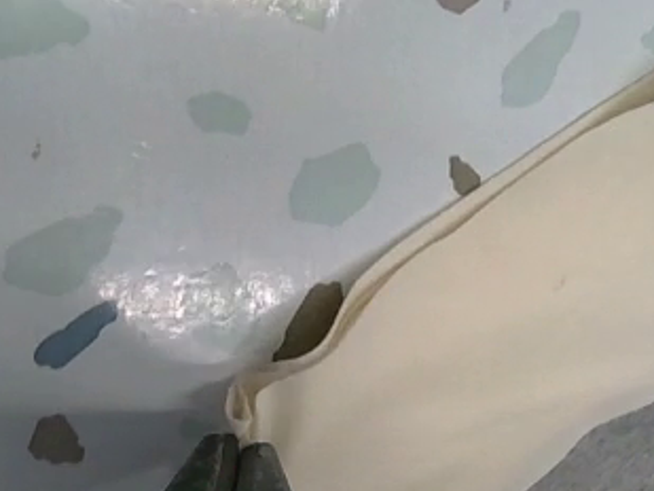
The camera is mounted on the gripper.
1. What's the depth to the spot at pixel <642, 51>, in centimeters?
18.7
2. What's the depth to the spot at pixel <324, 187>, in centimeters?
15.5
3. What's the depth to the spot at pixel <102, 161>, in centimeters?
13.2
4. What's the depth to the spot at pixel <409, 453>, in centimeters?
17.3
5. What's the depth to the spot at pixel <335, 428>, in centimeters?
16.2
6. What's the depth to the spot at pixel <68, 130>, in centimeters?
12.9
